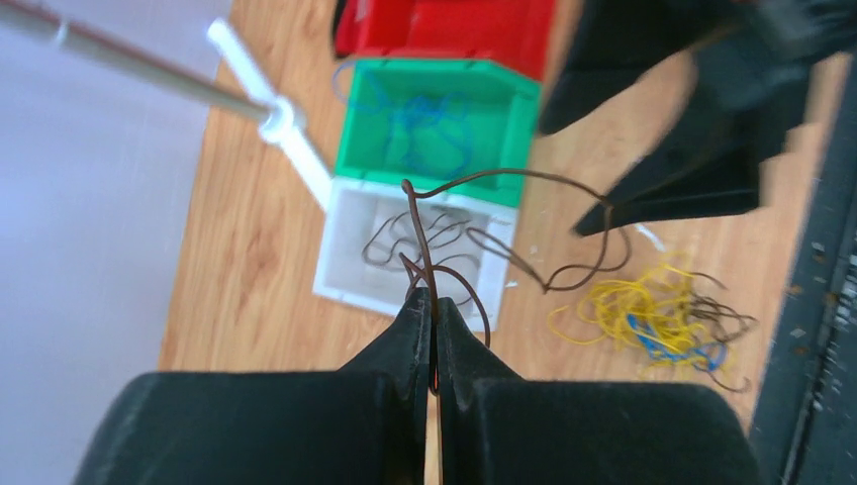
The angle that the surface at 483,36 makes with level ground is 1 degree.
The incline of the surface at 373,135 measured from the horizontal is 88 degrees.
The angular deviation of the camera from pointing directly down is 22 degrees.
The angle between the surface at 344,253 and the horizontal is 89 degrees.
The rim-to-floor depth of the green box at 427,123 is 8 centimeters.
